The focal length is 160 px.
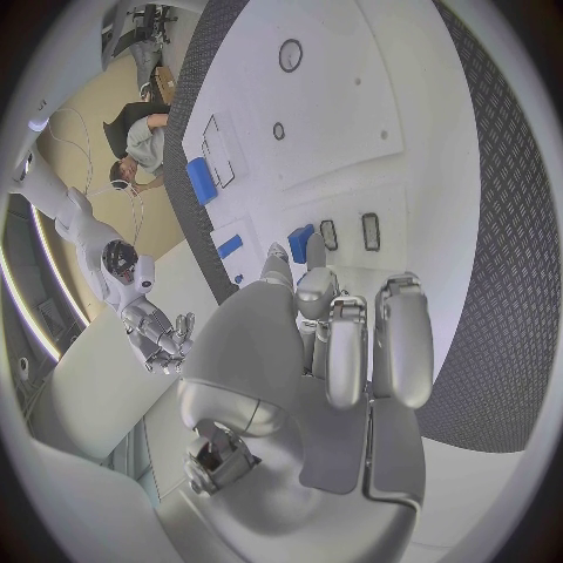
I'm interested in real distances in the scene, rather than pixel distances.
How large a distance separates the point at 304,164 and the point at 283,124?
0.109ft

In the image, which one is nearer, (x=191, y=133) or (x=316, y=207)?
(x=316, y=207)

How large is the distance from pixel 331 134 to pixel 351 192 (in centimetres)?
3.6

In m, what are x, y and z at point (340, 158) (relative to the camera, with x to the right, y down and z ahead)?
(0.039, -0.069, 0.091)

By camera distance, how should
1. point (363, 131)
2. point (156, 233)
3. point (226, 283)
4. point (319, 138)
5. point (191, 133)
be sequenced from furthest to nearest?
point (156, 233) > point (226, 283) > point (191, 133) > point (319, 138) > point (363, 131)

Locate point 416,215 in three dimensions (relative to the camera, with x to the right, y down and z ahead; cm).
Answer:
(8.8, -3.7, 7.9)

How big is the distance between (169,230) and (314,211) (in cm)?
159.2

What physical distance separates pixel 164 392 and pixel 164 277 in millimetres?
853

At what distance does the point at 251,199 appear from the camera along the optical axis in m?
0.186

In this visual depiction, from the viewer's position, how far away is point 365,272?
13.0cm

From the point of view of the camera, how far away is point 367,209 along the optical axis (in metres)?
0.098

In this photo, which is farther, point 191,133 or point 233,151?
point 191,133

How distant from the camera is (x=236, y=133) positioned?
14.4 centimetres

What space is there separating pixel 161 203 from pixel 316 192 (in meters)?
1.561

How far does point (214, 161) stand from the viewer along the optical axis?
0.566 ft

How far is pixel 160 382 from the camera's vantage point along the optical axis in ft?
3.391

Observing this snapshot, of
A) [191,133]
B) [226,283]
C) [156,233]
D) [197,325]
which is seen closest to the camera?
[191,133]

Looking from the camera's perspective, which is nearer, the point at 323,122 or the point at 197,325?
the point at 323,122

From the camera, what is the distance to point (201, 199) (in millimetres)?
219

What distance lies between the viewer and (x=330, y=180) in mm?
109

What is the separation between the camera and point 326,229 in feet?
0.419

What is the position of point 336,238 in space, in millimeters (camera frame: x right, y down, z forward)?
(44, -31, 127)

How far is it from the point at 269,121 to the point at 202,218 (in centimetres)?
29.8
